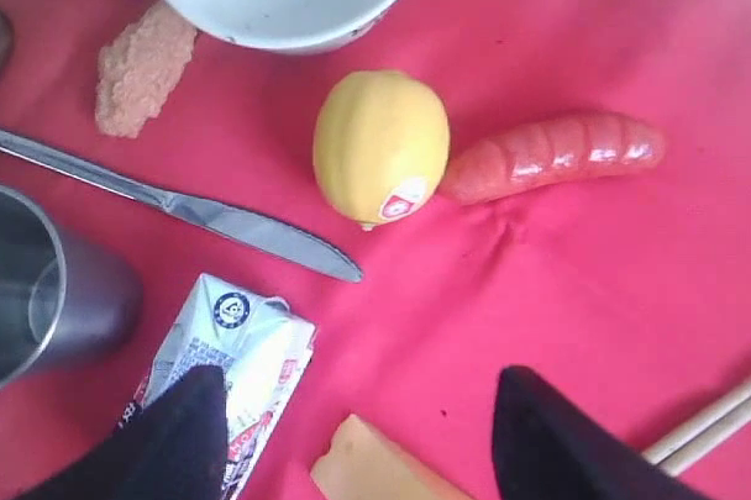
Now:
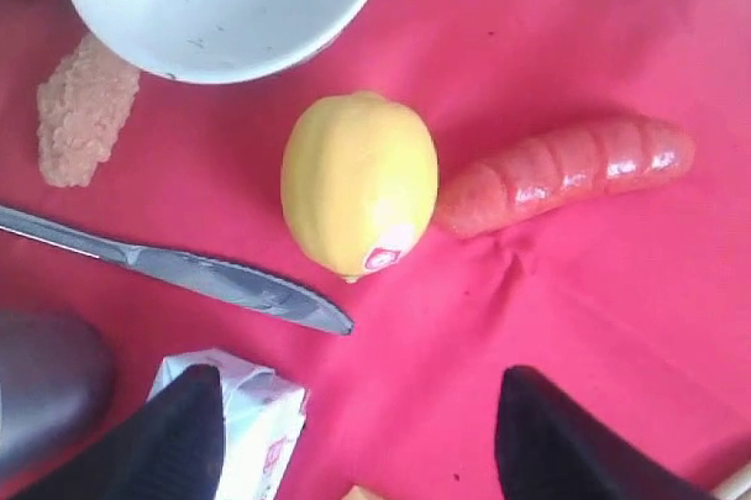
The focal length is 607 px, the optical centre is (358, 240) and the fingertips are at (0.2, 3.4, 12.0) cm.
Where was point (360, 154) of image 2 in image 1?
[386, 116]
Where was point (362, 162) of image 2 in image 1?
[388, 119]
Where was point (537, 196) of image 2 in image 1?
[532, 171]
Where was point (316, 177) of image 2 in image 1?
[348, 129]
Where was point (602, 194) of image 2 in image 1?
[585, 176]
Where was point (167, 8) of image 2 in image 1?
out of view
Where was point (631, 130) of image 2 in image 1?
[614, 122]
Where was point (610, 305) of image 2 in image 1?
[587, 272]
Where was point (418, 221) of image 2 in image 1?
[430, 177]
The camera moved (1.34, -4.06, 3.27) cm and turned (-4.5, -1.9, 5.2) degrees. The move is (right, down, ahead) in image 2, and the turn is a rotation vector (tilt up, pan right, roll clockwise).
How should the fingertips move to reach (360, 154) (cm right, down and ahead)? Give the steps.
In image 1: (386, 116)
Lens distortion: small
With the camera's turn undone = (386, 116) rotated by (4.5, 1.9, -5.2) degrees = (393, 62)
Shift in y = 62 - 154 = -92 px
Pixels from centre = 62 - 240 = -178 px
Depth = (focal length * move down - pixels from centre * move ahead) / shift = (607 * (-4.06) - (-178) * 3.27) / (-92) = (-2464.42 - (-582.06)) / (-92) = -1882.36 / (-92) = 20.5 cm
Right of the camera = (x - centre x) * depth / focal length = (360 - 358) * 20.5 / 607 = 0.1 cm
Down from the camera = (y - centre y) * depth / focal length = (154 - 240) * 20.5 / 607 = -2.9 cm
From the fingertips = (right, down, depth) - fingertips = (0.1, -2.9, 20.5) - (0.2, 3.4, 12.0) = (-0.1, -6.3, 8.5) cm
Between the fingers? no
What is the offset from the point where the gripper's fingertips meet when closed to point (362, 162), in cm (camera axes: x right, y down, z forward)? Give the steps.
In image 1: (388, 119)
Lens distortion: small
With the camera's turn undone = (388, 119) rotated by (4.5, 1.9, -5.2) degrees = (395, 65)
Shift in y = 65 - 162 = -97 px
Pixels from centre = 65 - 240 = -175 px
Depth = (focal length * move down - pixels from centre * move ahead) / shift = (607 * (-4.06) - (-175) * 3.27) / (-97) = (-2464.42 - (-572.25)) / (-97) = -1892.17 / (-97) = 19.5 cm
Right of the camera = (x - centre x) * depth / focal length = (362 - 358) * 19.5 / 607 = 0.1 cm
Down from the camera = (y - centre y) * depth / focal length = (162 - 240) * 19.5 / 607 = -2.5 cm
From the fingertips = (right, down, depth) - fingertips = (0.1, -2.5, 19.5) - (0.2, 3.4, 12.0) = (-0.1, -5.9, 7.5) cm
Between the fingers? no
